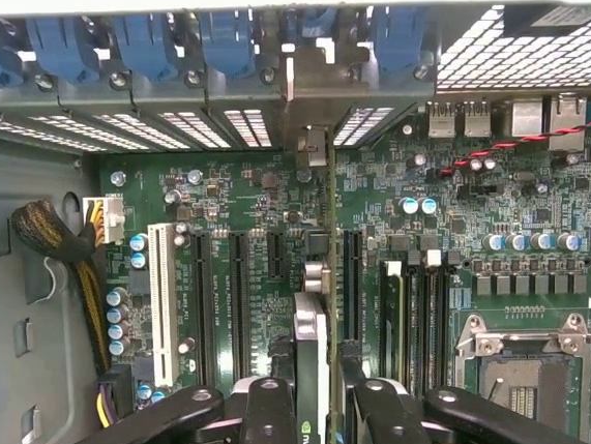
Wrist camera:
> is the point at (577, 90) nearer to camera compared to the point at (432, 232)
yes
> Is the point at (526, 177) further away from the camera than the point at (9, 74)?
yes
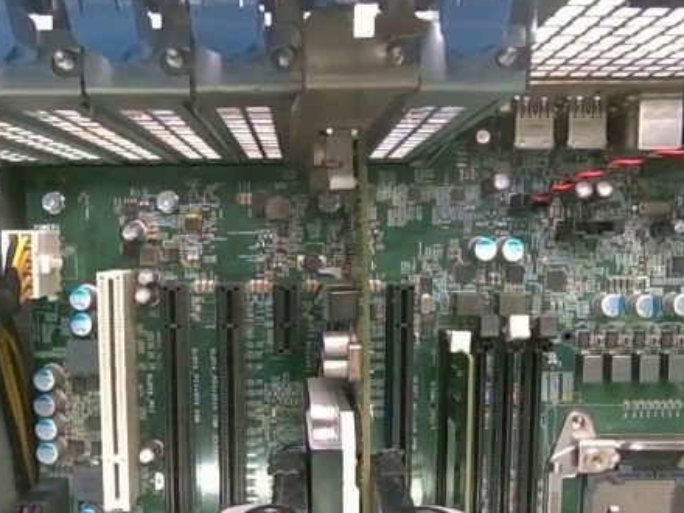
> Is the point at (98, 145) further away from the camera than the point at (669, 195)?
no
